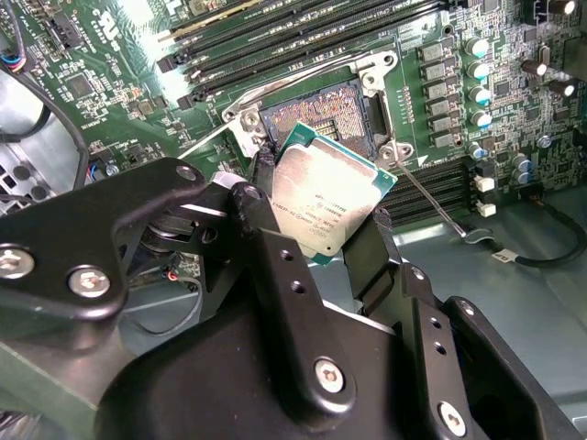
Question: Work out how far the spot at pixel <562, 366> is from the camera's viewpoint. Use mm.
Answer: 162 millimeters

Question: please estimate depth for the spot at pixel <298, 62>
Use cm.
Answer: 19.5 centimeters

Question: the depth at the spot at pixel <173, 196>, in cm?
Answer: 9.7 centimeters

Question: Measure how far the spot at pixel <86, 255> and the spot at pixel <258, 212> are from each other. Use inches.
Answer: 2.1 inches

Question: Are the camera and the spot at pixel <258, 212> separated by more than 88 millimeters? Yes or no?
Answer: yes

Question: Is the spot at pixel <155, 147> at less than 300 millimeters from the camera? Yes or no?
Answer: yes

